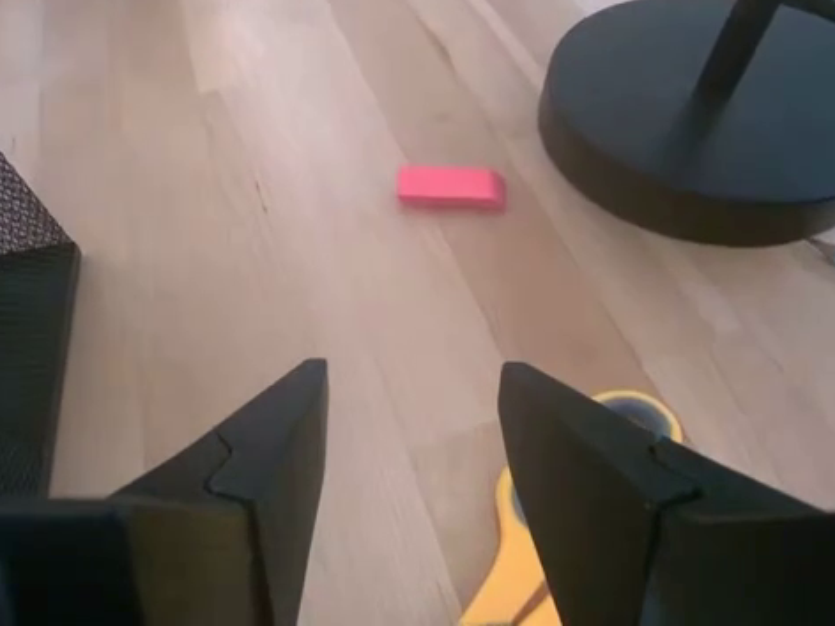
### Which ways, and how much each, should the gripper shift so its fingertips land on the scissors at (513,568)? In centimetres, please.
Right: 3.6 centimeters, down: 7.8 centimeters, forward: 3.6 centimeters.

